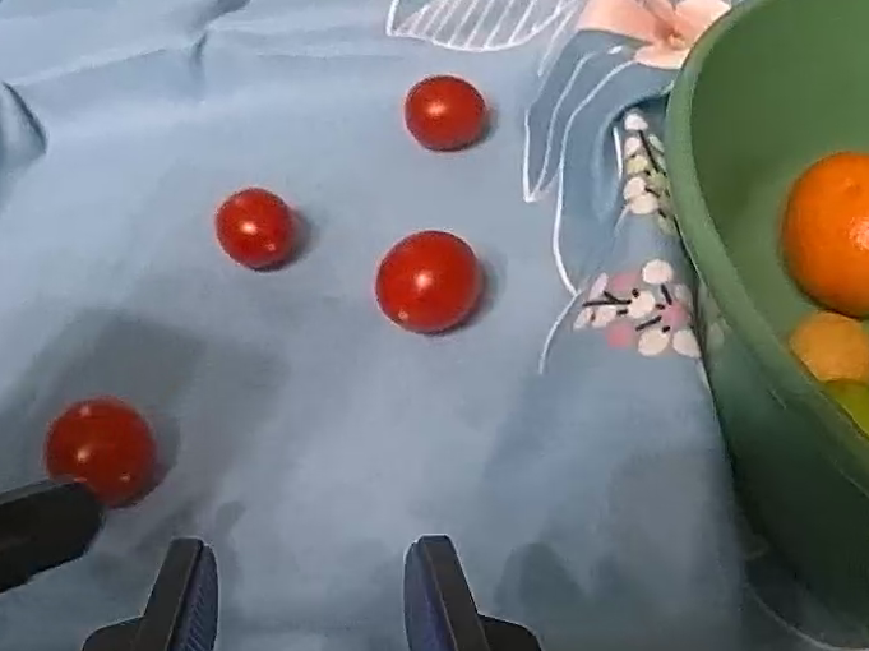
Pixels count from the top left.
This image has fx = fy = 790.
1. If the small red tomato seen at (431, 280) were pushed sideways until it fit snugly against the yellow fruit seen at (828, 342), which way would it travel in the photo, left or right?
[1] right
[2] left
1
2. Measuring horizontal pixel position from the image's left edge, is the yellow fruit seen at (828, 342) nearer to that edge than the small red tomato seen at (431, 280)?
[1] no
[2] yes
1
